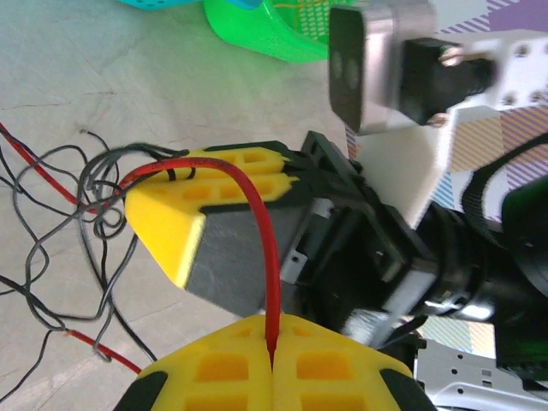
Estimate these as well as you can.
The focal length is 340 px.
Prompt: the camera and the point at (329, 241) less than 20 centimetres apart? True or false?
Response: True.

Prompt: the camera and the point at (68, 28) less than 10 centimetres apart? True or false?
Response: False.

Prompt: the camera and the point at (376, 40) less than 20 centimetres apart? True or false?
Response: True.

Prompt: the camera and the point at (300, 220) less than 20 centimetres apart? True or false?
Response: True.

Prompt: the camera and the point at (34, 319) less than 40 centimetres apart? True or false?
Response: True.

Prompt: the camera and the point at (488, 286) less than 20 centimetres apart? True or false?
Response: True.

